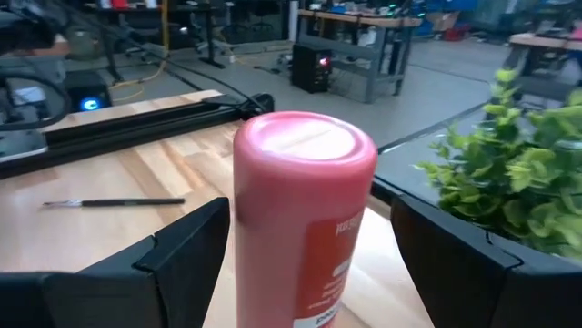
[INFO] jaw tip to the pink-red squeeze bottle distance (centimeters): 2.4
